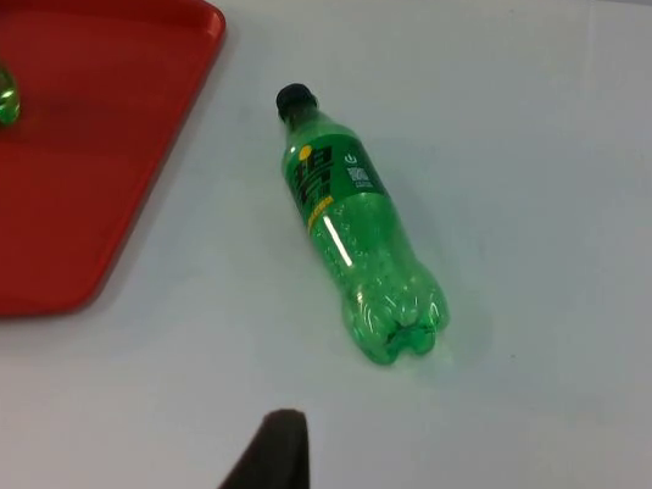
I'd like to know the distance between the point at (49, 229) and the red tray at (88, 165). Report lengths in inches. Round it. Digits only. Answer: 3
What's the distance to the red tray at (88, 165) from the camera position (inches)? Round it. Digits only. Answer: 23
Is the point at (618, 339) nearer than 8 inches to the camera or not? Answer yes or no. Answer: No.
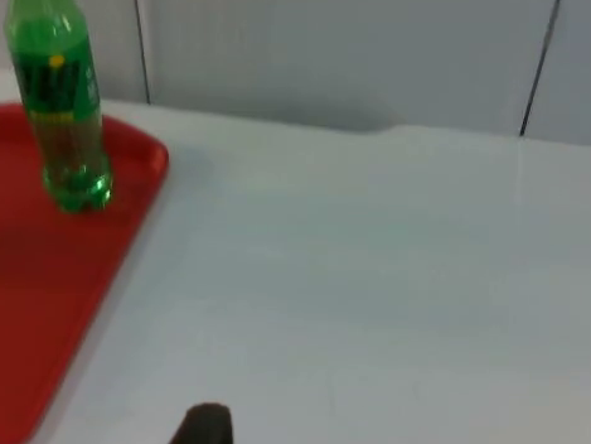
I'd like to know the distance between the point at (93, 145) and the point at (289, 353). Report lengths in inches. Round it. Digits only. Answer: 10
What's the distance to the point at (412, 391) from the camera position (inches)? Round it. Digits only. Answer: 21
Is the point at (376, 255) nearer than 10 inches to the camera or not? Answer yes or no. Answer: No.
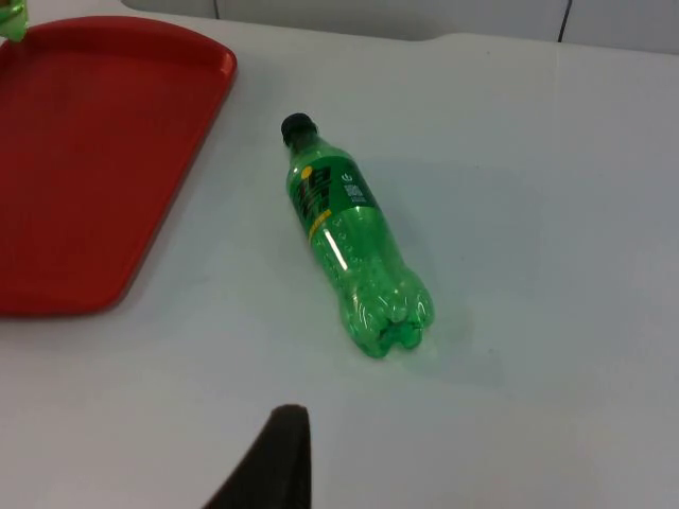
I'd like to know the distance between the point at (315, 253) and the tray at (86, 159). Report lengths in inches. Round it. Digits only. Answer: 10
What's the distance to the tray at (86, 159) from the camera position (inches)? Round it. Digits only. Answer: 23
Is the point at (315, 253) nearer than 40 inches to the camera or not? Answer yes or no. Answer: Yes.
